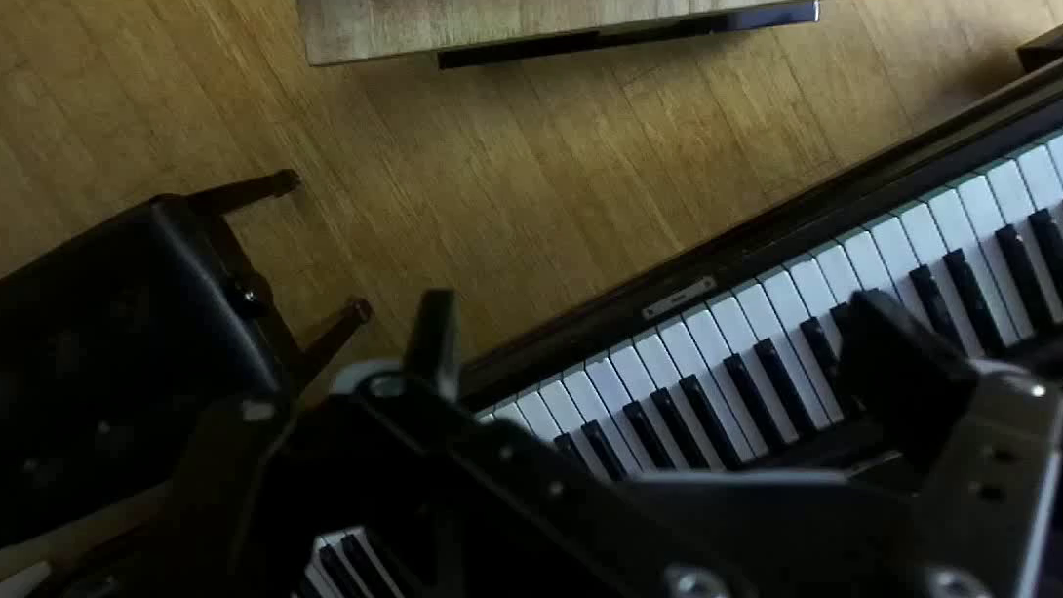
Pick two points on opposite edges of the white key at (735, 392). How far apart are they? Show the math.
Real span ≈ 14.7 cm
Endpoints: (692, 307), (765, 452)
Span in the image = sqrt((765 - 692)^2 + (452 - 307)^2) = 162 px
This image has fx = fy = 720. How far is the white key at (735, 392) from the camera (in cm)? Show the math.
Depth = focal length * real span / span in the image = 720 * 14.7 / 162 = 65.3 cm
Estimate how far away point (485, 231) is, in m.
1.39
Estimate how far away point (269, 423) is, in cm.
10.6
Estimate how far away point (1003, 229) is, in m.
0.56
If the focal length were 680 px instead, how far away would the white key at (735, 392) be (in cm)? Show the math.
Depth = focal length * real span / span in the image = 680 * 14.7 / 162 = 61.7 cm
